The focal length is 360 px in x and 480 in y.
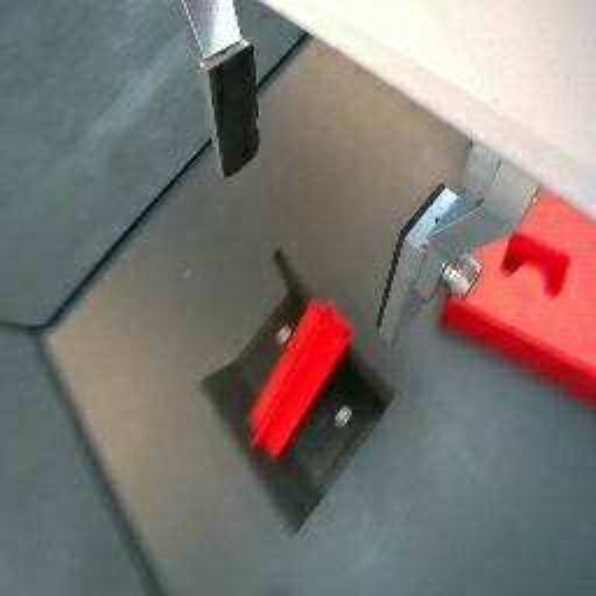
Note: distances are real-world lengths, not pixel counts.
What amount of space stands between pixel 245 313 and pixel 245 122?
8.39 inches

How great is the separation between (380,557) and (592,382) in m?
0.185

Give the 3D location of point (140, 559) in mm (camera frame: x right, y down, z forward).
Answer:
(-133, 174, 319)

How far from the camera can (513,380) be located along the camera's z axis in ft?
0.989

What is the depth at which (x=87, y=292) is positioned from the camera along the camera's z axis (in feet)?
1.293

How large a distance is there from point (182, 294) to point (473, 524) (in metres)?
0.303

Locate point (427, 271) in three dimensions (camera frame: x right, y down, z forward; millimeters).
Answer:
(40, -6, 107)

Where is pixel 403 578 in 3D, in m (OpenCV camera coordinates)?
(0.088, 0.165, 0.282)

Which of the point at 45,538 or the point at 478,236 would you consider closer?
the point at 478,236

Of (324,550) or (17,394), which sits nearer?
(324,550)

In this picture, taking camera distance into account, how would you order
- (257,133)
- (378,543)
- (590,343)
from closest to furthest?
(257,133) < (590,343) < (378,543)

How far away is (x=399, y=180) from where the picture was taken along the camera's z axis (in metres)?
0.362

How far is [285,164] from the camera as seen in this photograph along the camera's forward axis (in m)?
0.388

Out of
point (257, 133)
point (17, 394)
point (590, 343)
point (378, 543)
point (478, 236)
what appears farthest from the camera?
point (17, 394)

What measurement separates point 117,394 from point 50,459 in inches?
2.70

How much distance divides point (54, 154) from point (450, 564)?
45.3 cm

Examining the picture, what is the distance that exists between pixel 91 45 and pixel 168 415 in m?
0.282

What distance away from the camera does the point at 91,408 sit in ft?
1.184

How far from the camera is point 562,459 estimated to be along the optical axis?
28.2cm

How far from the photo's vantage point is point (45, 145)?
1.171 ft

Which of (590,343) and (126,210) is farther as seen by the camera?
(126,210)

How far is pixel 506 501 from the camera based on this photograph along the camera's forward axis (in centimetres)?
28.2

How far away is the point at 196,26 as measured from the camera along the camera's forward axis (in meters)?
0.131
